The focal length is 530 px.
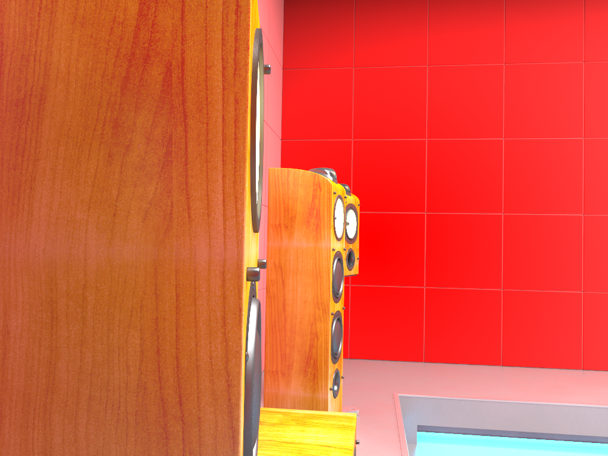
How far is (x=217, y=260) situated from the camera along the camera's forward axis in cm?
33

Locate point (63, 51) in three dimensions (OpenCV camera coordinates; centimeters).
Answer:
(-15, -11, 33)

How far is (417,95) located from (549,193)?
3.56 feet

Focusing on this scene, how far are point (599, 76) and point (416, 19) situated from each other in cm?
125

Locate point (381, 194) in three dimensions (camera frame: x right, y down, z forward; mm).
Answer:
(528, -228, 3585)

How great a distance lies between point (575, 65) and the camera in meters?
3.45

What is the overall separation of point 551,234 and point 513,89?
3.24 feet

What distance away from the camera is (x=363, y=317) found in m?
3.58

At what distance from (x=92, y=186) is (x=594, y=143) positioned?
12.2ft

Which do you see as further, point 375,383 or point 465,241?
point 465,241

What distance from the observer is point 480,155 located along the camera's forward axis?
3509 millimetres

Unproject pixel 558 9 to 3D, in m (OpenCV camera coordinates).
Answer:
(1.68, -1.44, 3.47)

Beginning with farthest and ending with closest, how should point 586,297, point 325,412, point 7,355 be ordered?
point 586,297 → point 325,412 → point 7,355

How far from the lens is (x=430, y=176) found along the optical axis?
355cm

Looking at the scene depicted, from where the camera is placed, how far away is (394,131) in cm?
359

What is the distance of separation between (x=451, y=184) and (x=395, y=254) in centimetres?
60

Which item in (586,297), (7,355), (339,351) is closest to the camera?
(7,355)

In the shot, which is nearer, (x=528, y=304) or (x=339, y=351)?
(x=339, y=351)

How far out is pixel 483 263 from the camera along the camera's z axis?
3.48 metres

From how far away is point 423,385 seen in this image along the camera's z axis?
2950 millimetres

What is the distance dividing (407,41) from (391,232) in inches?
51.4

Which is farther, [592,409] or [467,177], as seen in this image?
[467,177]

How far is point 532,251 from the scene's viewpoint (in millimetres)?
3447
